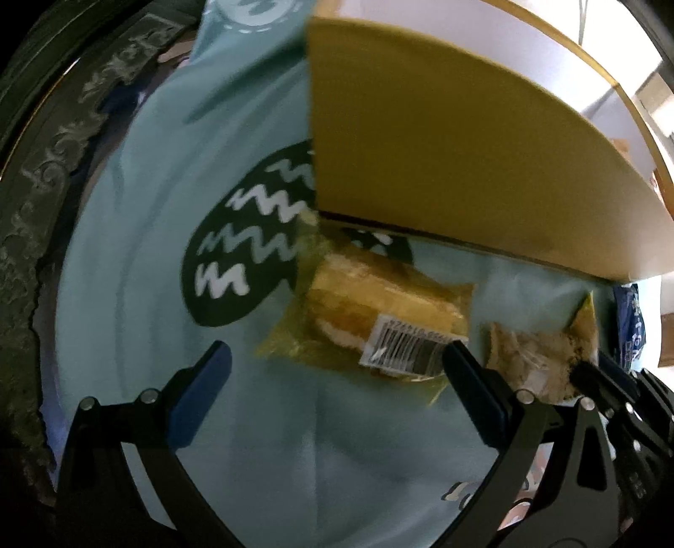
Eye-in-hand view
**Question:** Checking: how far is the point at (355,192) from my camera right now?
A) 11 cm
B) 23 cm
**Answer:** A) 11 cm

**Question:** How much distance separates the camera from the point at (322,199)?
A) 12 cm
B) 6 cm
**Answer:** A) 12 cm

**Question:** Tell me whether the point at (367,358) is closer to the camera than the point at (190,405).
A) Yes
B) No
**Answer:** B) No

